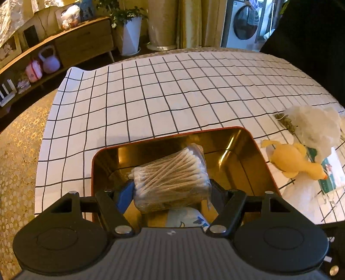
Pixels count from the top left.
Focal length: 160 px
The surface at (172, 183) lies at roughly 13.0 cm from the camera.
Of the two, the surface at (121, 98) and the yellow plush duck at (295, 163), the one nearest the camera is the yellow plush duck at (295, 163).
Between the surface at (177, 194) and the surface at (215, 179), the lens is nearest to the surface at (177, 194).
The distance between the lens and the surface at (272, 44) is 55.8 cm.
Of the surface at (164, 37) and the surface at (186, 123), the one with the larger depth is the surface at (164, 37).
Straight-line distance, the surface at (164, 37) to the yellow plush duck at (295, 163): 160.8 cm.
